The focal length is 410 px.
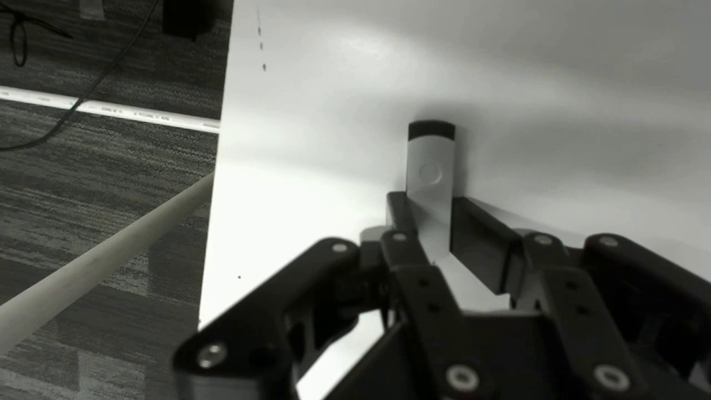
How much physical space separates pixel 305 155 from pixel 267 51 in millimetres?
43

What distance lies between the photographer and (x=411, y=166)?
0.503 feet

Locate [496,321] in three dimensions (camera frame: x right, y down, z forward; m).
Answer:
(0.032, 0.027, 0.093)

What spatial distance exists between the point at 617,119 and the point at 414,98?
0.07m

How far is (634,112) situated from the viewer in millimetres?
146

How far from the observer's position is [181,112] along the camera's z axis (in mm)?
1000

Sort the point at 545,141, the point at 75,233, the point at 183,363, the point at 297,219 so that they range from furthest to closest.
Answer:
the point at 75,233 > the point at 297,219 > the point at 545,141 > the point at 183,363

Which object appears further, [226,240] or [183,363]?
[226,240]

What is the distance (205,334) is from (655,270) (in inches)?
4.46

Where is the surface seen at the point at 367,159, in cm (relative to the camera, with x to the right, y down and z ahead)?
(0.4, -1.7, 16.5)

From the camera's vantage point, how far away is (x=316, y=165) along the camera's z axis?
16.8 centimetres

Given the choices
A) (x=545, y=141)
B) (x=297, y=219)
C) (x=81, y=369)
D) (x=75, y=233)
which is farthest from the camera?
(x=81, y=369)

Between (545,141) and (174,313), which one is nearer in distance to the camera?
(545,141)

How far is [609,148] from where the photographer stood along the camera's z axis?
151mm

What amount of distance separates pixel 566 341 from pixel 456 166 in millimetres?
94

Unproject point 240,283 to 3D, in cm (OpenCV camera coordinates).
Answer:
(-5.5, 3.8, 19.0)

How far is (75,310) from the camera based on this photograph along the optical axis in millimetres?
1226

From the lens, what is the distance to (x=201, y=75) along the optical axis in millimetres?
966

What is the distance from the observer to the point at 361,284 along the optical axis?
0.12 m

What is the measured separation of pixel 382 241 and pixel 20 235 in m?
1.44

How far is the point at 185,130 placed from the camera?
1.01 m

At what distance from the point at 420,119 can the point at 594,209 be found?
0.249 ft

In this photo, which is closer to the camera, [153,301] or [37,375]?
[153,301]
